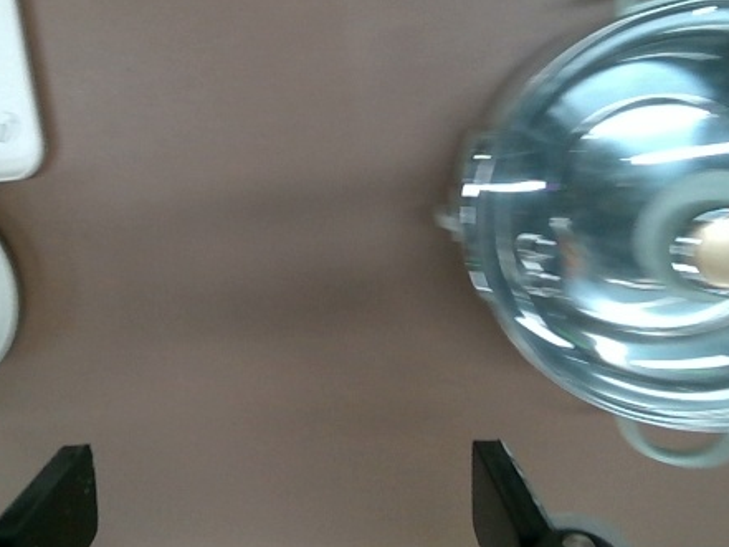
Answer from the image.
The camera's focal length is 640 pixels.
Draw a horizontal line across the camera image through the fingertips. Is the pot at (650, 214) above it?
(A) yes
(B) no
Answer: A
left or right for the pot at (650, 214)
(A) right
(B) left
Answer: A
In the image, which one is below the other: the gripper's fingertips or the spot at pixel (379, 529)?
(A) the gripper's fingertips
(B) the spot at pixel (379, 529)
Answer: B
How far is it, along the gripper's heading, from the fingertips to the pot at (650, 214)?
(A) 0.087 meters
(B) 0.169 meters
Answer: B
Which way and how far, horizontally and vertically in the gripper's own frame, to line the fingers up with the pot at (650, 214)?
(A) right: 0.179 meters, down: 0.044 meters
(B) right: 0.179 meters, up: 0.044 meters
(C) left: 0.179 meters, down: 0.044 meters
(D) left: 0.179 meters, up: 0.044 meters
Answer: B
